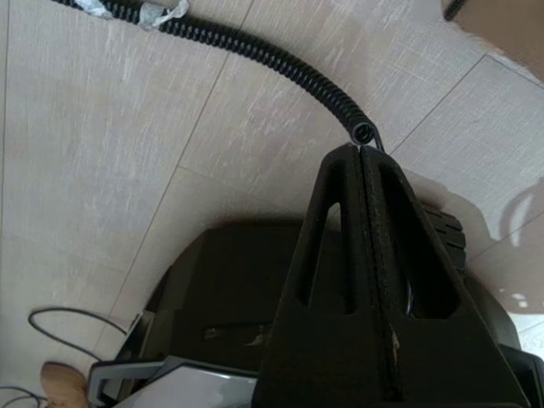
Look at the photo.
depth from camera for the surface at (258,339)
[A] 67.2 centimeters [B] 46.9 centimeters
[B] 46.9 centimeters
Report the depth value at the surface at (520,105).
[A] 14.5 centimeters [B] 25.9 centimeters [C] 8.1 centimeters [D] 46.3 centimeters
[D] 46.3 centimeters
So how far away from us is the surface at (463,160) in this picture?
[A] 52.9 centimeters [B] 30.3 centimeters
[A] 52.9 centimeters
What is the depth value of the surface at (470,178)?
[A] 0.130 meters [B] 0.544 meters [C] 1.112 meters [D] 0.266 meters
[B] 0.544 meters
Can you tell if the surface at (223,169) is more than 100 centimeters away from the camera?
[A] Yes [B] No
[B] No
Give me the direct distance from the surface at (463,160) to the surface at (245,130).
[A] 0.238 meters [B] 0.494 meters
[A] 0.238 meters
